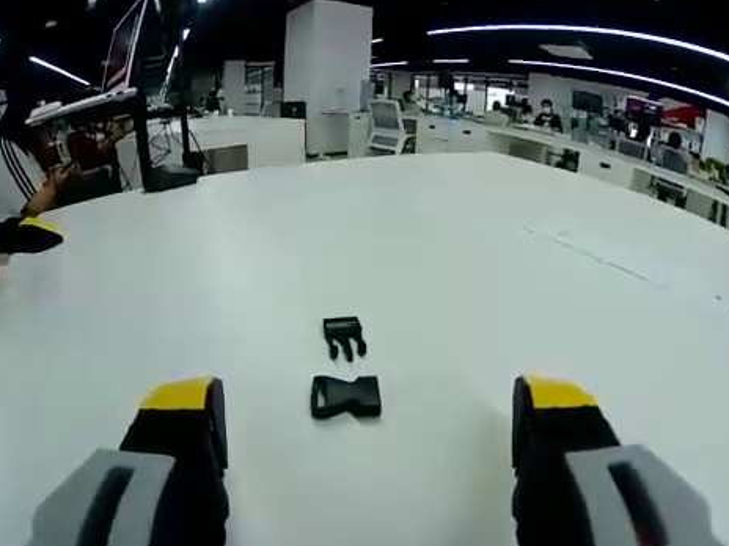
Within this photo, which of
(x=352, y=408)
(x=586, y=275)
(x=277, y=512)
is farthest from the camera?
(x=586, y=275)

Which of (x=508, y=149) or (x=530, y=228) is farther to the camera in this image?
(x=508, y=149)

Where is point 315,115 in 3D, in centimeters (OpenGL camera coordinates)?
(-69.7, 216.5, -416.4)

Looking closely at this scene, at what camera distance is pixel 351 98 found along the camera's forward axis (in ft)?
14.043

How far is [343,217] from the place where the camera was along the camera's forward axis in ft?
1.226

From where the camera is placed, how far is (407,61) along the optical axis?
495.4 cm

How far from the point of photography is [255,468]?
114 mm

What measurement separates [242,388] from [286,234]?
0.198 metres

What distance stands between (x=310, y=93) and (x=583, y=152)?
11.830ft

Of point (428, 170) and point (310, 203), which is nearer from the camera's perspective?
point (310, 203)

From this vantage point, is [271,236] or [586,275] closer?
[586,275]

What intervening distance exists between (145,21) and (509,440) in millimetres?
876

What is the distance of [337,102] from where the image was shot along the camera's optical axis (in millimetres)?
4216

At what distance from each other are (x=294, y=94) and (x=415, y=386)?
5.044m

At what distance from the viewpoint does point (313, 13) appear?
351.8 centimetres

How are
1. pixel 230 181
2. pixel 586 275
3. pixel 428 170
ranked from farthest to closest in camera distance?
pixel 428 170 → pixel 230 181 → pixel 586 275

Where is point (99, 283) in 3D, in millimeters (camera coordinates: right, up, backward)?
(-224, -15, -215)

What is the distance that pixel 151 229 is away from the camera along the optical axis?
0.318m

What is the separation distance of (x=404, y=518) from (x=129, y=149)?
203.9 centimetres

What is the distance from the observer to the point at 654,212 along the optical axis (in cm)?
48.3

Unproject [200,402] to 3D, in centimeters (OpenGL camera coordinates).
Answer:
(-5.0, -4.1, -8.7)

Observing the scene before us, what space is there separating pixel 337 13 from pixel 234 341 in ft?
16.758

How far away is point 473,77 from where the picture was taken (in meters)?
4.805
